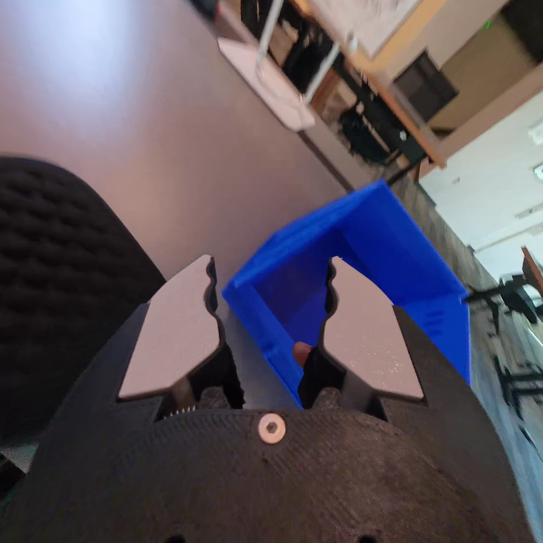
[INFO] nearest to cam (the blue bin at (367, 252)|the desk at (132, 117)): desk
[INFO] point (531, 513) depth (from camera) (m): 1.60
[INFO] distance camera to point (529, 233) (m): 3.61
